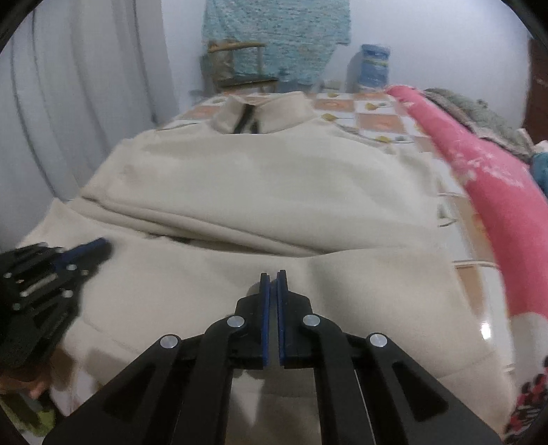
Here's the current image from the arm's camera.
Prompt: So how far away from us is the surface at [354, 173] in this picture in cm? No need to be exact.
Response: Around 19 cm.

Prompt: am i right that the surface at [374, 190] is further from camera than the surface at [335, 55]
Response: Nope.

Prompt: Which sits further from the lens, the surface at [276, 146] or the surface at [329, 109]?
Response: The surface at [329, 109].

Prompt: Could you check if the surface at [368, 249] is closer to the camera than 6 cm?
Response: Nope.

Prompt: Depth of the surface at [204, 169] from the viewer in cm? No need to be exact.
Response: Around 23 cm.

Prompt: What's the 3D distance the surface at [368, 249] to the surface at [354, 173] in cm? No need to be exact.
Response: Around 9 cm.

